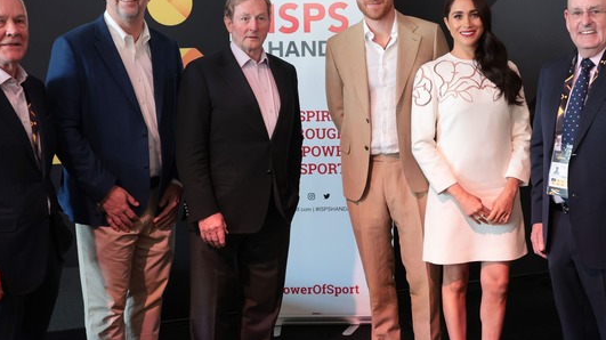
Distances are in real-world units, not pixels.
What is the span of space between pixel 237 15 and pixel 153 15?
1.60 meters

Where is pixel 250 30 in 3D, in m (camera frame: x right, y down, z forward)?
(-0.20, -0.54, 3.07)

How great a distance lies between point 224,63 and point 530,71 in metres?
2.67

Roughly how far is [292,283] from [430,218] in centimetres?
142

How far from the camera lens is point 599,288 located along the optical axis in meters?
2.62

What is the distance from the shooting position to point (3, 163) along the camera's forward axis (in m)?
2.45

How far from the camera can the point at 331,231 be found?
432 cm

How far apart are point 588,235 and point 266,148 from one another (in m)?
1.26

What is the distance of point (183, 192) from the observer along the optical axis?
3.18 m

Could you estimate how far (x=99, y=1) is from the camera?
14.8ft

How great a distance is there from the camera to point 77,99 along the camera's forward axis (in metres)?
2.91

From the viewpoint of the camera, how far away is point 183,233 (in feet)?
15.6

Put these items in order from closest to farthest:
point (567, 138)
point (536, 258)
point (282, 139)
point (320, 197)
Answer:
point (567, 138)
point (282, 139)
point (320, 197)
point (536, 258)

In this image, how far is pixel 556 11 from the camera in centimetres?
503

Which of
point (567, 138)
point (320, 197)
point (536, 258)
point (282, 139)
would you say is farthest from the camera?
point (536, 258)

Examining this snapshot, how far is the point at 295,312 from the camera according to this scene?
4.39 metres

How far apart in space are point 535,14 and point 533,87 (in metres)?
0.47

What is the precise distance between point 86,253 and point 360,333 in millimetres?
1742

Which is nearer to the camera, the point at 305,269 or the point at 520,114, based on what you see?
the point at 520,114

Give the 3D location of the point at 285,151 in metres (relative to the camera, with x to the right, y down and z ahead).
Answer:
(-0.07, -0.08, 3.21)

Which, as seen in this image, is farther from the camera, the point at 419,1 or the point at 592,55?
the point at 419,1

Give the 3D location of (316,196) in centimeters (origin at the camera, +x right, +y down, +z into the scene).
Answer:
(8, 15, 429)

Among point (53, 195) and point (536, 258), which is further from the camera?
point (536, 258)
